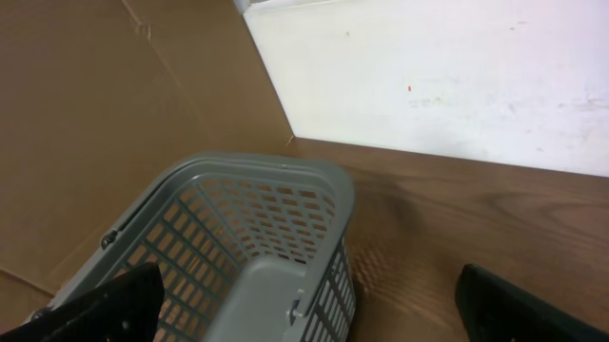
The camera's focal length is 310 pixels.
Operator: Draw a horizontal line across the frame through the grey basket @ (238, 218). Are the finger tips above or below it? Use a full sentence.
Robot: The finger tips appear below the grey basket @ (238, 218) in the frame.
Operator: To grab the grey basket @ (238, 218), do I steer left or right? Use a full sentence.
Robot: With the gripper as reference, the grey basket @ (238, 218) sits to the left.
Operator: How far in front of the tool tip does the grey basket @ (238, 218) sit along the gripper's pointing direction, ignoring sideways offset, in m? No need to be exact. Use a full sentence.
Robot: Measured along the approach axis, the fingertips are short of the grey basket @ (238, 218) by 0.36 m.
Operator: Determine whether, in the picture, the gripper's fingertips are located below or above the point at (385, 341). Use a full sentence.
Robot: The gripper's fingertips appear above the point at (385, 341) in the picture.
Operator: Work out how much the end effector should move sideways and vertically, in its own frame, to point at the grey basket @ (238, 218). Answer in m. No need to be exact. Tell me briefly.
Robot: You'd move 0.11 m to the left and 0.23 m down.
